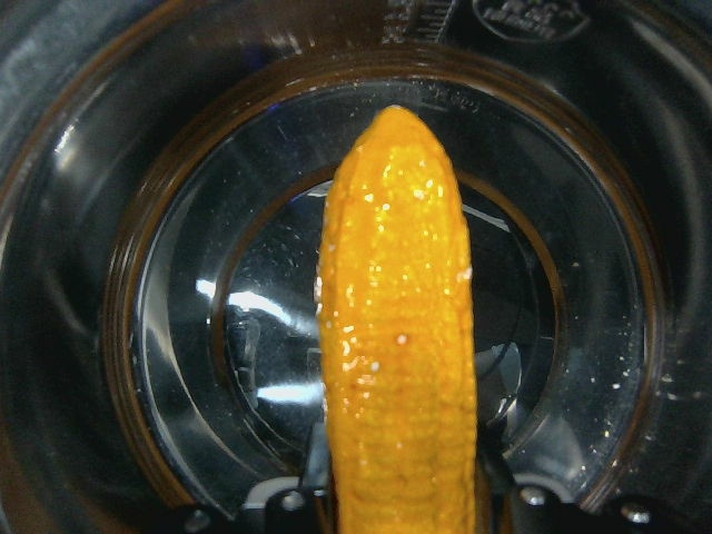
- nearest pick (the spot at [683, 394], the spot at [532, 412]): spot at [683, 394]
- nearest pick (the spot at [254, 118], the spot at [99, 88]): spot at [99, 88]
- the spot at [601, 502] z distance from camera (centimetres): 17.9
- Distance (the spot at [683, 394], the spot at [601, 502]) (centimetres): 4.7
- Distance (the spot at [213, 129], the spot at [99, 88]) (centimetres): 4.4
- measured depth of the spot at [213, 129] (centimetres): 17.2
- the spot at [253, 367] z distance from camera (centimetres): 19.7
